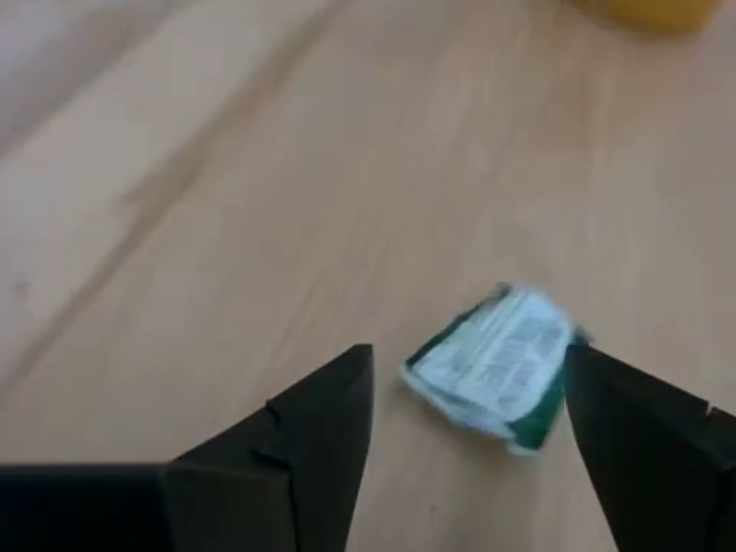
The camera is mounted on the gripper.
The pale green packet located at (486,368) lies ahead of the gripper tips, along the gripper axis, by 1.6 cm.
